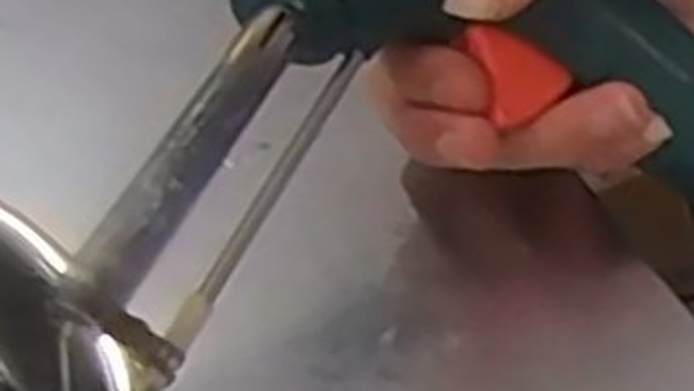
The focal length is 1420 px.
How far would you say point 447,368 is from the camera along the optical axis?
1.141 feet

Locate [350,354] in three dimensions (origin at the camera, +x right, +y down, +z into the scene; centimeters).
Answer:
(0.1, 3.8, 34.3)

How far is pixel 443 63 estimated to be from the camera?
0.332 m

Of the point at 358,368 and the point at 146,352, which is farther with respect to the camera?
the point at 358,368

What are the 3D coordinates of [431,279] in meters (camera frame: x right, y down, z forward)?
(0.021, 0.021, 0.362)

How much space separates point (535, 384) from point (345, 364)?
0.045 meters

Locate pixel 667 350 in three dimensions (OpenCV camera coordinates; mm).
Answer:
(80, 39, 360)

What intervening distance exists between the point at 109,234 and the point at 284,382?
0.080 m

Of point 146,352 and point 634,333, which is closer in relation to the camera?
point 146,352

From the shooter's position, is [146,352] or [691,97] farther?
[691,97]

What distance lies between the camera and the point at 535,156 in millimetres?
342

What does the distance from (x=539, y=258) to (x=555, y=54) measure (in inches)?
2.35

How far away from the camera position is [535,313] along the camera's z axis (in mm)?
365

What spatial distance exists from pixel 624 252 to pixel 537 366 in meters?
0.059

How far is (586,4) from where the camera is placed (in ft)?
1.141

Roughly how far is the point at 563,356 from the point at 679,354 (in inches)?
1.18

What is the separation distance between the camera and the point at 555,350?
355mm

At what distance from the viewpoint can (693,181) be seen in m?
0.366

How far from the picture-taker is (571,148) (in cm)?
34.2

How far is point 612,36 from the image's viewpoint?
0.351m

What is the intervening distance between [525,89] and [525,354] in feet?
0.216
